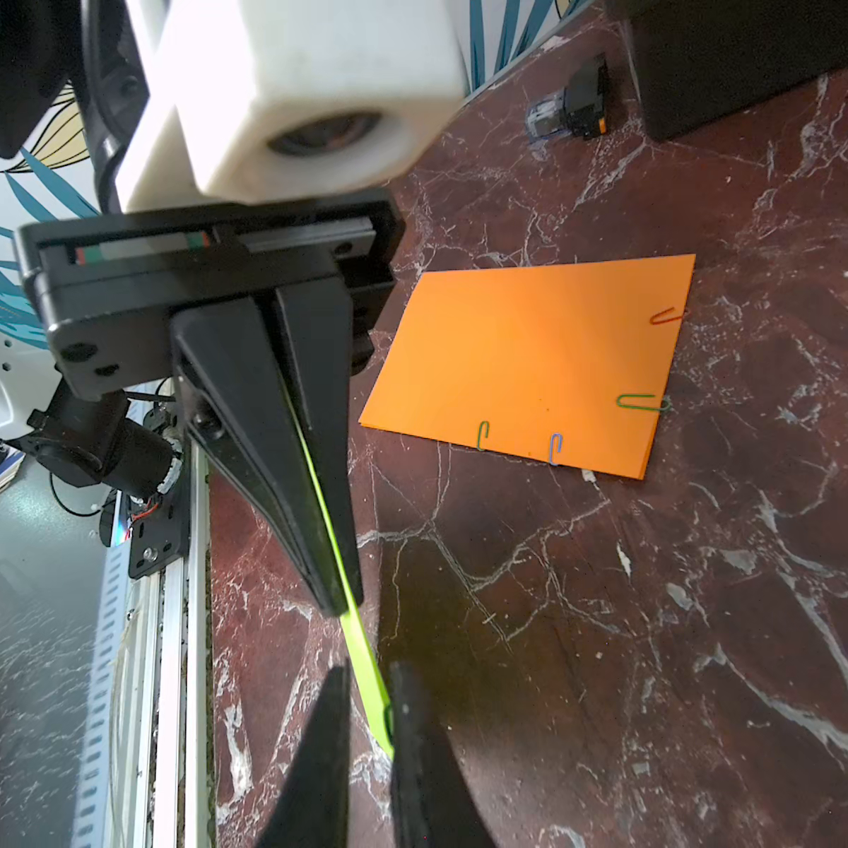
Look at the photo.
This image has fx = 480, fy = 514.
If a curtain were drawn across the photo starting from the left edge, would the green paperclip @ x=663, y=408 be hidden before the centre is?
no
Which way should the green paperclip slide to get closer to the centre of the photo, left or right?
left
